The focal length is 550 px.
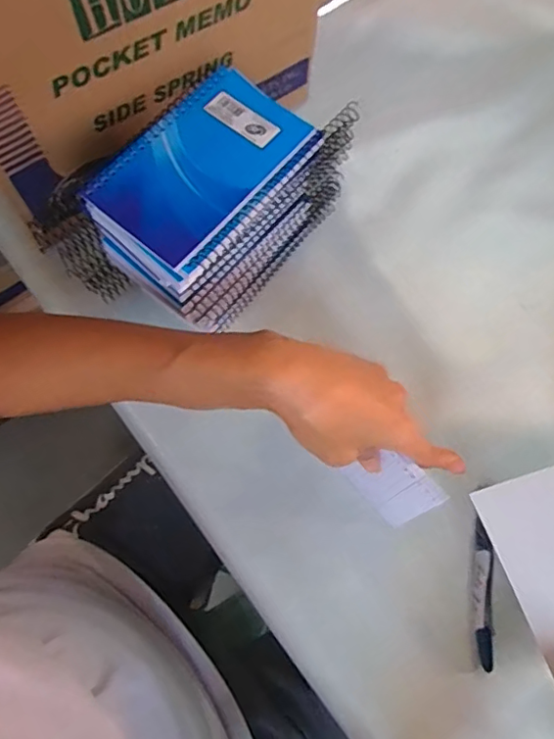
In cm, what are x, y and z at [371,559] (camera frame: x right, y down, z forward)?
(7.0, 14.0, 40.6)

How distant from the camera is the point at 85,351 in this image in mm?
315

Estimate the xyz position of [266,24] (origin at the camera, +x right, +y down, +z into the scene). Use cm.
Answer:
(-0.8, -27.0, 42.9)

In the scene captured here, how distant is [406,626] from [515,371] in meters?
0.223

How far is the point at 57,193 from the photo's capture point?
1.376 ft

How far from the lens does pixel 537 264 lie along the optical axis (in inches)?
19.72

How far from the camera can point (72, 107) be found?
0.386 meters

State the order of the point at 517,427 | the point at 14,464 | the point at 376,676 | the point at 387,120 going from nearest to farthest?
the point at 376,676 → the point at 517,427 → the point at 387,120 → the point at 14,464

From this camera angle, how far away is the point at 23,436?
1.260m

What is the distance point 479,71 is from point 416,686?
0.563 meters

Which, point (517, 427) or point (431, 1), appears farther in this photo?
point (431, 1)

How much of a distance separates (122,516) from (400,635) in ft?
1.012

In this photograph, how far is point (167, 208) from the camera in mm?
332

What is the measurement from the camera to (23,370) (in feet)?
1.048

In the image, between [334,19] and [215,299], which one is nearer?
[215,299]

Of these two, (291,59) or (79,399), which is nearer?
(79,399)

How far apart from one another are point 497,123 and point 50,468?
1106 millimetres

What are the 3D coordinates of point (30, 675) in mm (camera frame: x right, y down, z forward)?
(-138, 171, 307)

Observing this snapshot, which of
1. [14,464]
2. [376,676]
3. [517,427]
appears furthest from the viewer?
[14,464]

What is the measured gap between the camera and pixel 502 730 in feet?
1.228

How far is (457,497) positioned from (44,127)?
1.324 ft

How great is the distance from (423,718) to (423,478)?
0.536ft

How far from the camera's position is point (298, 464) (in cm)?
42.2
